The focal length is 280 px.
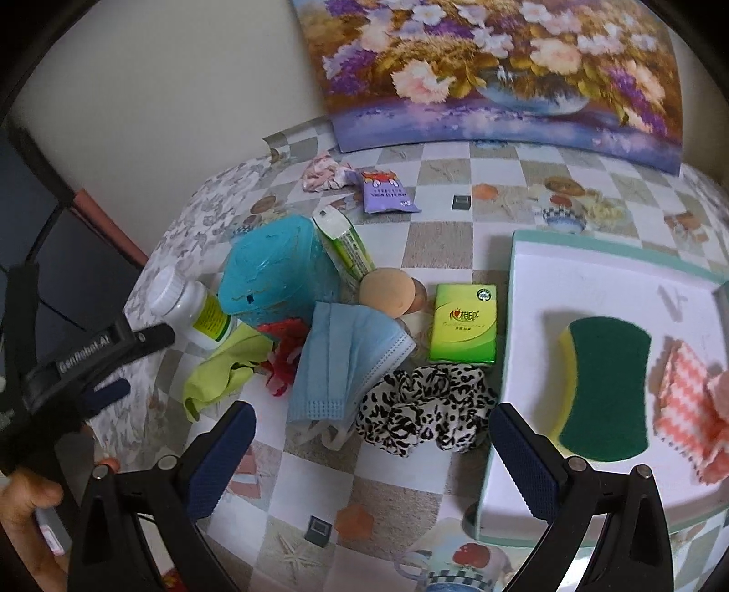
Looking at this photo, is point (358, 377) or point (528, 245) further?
point (528, 245)

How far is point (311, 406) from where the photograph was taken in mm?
150

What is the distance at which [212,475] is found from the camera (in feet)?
0.219

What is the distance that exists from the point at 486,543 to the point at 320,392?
150 millimetres

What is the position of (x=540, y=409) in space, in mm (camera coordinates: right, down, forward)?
(120, 62, 163)

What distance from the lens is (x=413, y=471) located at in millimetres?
175

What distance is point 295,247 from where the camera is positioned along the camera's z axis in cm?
18.8

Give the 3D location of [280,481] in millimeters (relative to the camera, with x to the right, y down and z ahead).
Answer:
(-74, 134, 198)

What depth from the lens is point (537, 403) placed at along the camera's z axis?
0.542 ft

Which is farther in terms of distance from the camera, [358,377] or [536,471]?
[358,377]

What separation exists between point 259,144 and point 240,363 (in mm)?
540

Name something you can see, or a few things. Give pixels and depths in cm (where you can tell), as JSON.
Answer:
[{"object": "green sponge", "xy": [606, 387]}, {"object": "pink cloth", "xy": [687, 410]}, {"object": "table", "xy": [455, 256], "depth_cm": 24.5}, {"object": "leopard scrunchie", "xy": [423, 410], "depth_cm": 15.9}, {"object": "blue face mask", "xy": [346, 359], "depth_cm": 17.0}, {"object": "white tray", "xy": [538, 364], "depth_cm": 17.7}]

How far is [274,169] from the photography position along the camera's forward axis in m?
0.463

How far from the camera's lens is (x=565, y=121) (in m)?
0.239

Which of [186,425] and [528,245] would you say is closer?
[528,245]

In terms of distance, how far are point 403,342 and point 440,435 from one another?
7.0 centimetres

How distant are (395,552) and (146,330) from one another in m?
0.229

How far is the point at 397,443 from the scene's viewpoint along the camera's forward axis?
0.162 m
